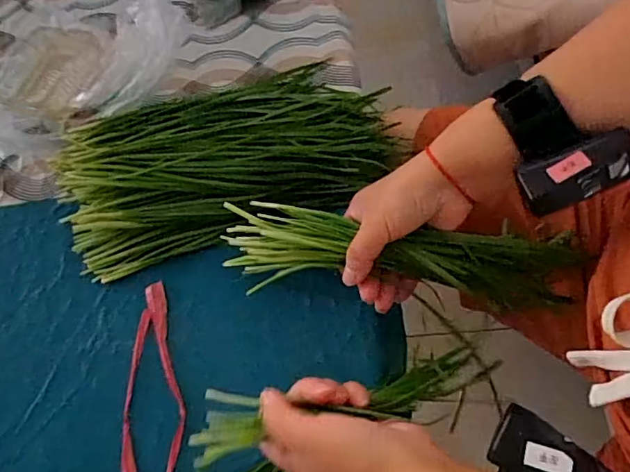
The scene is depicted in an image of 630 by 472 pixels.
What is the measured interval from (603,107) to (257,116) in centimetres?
30.7

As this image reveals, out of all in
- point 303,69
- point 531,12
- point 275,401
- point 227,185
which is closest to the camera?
point 275,401

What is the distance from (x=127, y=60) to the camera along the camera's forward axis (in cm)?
49.1

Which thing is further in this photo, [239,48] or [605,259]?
[239,48]

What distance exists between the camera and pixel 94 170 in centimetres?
49.7

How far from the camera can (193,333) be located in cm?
48.4

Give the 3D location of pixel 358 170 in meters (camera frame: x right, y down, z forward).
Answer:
(0.041, -0.063, 0.491)

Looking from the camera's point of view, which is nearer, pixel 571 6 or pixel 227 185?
pixel 227 185

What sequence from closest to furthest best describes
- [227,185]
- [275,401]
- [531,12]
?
[275,401], [227,185], [531,12]

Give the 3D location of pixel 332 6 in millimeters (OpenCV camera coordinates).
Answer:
(20, -262, 589)

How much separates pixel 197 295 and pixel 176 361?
6.4 centimetres

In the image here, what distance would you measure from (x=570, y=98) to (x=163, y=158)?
0.35 meters

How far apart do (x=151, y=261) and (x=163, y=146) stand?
0.11 metres

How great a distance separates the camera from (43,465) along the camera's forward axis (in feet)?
1.48

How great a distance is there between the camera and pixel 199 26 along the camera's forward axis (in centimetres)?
59.1

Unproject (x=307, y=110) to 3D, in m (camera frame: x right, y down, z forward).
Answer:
(-0.007, -0.127, 0.520)

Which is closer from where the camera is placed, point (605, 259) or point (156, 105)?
point (605, 259)

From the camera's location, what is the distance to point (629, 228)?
35.2 centimetres

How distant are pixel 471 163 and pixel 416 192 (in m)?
0.04

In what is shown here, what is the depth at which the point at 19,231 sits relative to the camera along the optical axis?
526 millimetres

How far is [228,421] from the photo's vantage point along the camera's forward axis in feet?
1.19

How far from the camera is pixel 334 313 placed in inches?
18.70

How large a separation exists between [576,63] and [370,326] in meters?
0.26
